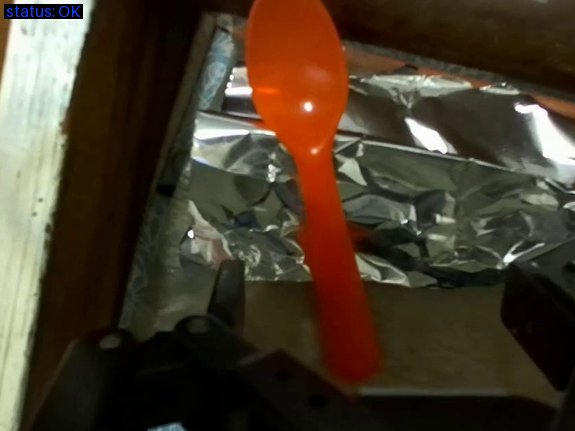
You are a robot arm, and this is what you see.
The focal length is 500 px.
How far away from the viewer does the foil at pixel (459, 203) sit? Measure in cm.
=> 18.8 centimetres.
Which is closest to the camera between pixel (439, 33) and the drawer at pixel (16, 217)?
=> The drawer at pixel (16, 217).
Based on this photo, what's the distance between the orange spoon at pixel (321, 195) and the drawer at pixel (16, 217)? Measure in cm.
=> 9.8 centimetres.
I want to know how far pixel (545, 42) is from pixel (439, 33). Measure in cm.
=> 3.7 centimetres.
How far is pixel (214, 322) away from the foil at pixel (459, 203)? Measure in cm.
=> 11.1 centimetres.
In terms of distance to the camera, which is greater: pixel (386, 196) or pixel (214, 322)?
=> Pixel (386, 196).
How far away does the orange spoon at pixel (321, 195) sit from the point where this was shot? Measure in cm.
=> 18.1 centimetres.
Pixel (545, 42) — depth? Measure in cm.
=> 17.8 centimetres.
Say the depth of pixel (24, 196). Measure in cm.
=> 13.2 centimetres.
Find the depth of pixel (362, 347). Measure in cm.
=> 20.4 centimetres.
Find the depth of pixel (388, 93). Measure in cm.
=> 20.1 centimetres.
